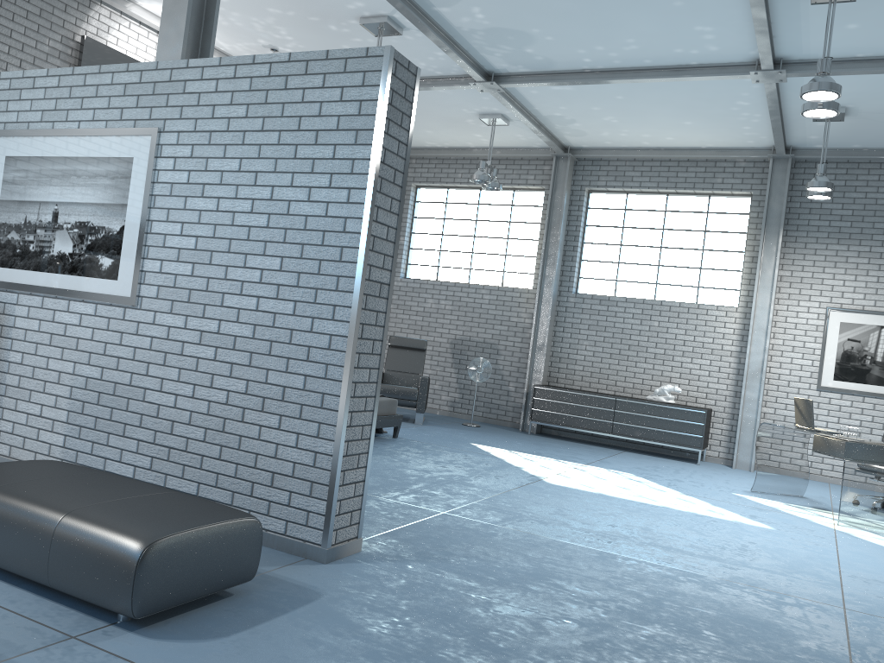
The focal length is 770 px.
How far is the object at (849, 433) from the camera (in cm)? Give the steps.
Opposite edges: (833, 431), (860, 434)
Actual span ≈ 23.5 cm
Span in pixels = √((860 − 833)² + (434 − 431)²) = 27 px
Distance = focal length × actual span / span in pixels = 770 × 23.5 / 27 = 670.2 cm
